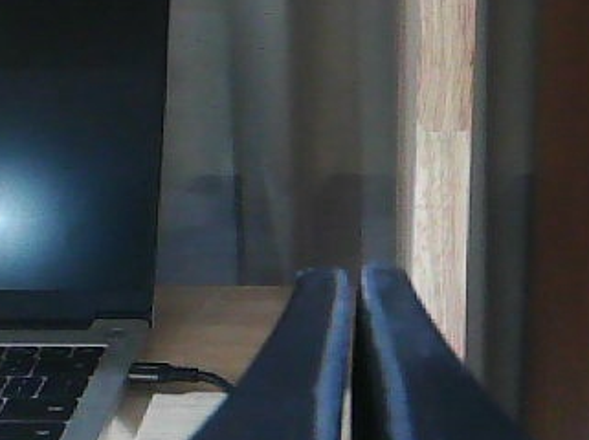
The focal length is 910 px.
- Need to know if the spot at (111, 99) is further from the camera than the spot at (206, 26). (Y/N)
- N
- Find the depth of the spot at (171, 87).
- 26.8 in
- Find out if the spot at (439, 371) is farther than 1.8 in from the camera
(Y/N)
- Y
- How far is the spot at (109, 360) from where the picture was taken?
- 20.6 in
